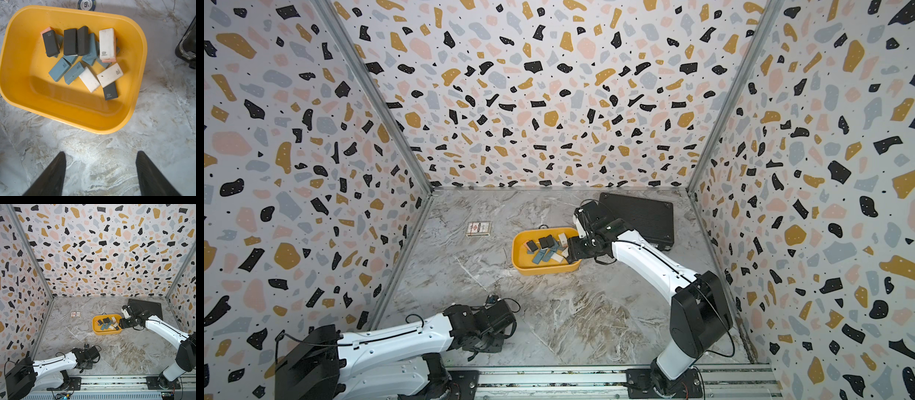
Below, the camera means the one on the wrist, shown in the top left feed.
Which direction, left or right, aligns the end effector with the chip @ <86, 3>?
left

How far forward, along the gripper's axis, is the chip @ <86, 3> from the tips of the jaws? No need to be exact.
24 cm

